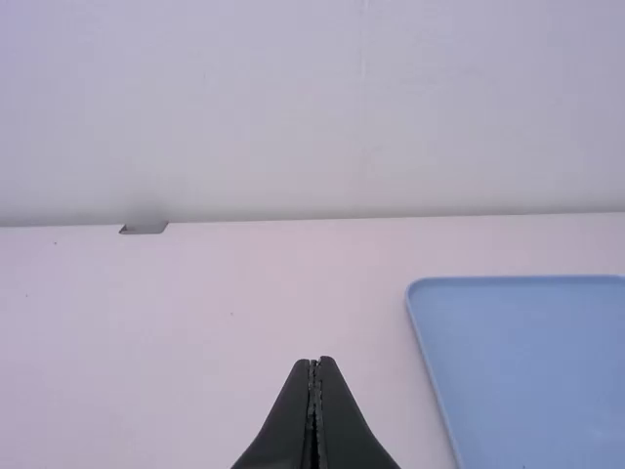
**Please tell me the depth of the point at (x=104, y=229) as seen from the camera. Measure in cm. Answer in JSON.**
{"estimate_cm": 56.0}

**Length of the straight line joining the point at (x=417, y=302) and the point at (x=410, y=115) in cm? Answer in JSON.**
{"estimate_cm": 26.4}

**What's the depth of the point at (x=3, y=194) in this frame in cm? Answer in JSON.**
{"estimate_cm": 57.2}

